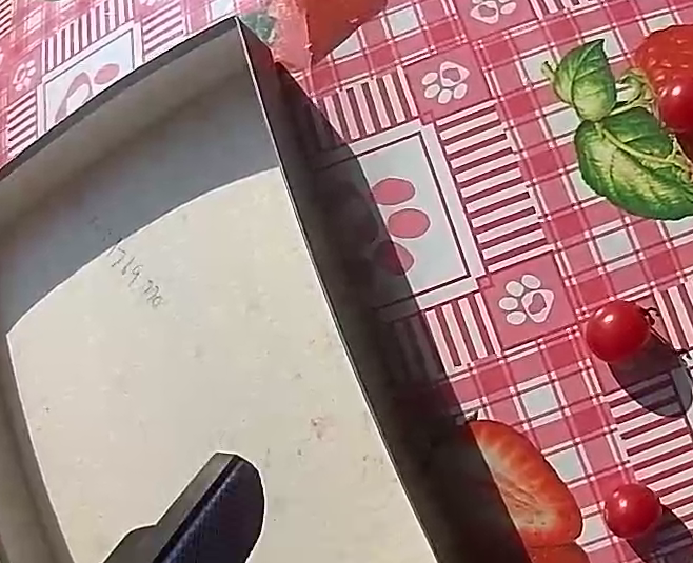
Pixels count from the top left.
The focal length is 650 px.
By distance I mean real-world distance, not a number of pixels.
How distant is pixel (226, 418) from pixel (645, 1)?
242 mm
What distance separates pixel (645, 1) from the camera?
230 mm
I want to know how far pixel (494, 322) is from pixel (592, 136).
80 mm
